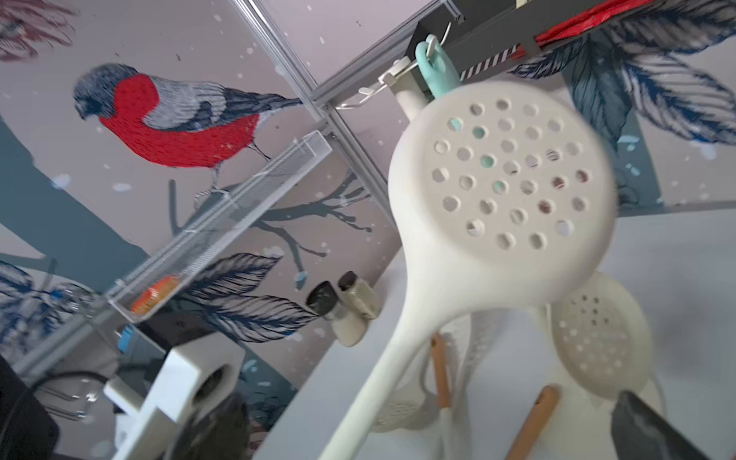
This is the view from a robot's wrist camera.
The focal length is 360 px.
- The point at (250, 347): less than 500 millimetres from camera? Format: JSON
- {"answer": false}
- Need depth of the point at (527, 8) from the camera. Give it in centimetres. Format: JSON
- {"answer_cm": 33.1}
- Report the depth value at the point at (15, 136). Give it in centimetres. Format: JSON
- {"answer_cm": 65.1}
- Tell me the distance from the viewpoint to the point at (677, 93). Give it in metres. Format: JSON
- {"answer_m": 0.435}
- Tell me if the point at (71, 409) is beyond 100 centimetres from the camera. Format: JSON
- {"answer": false}
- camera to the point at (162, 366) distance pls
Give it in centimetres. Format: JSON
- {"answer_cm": 19.6}
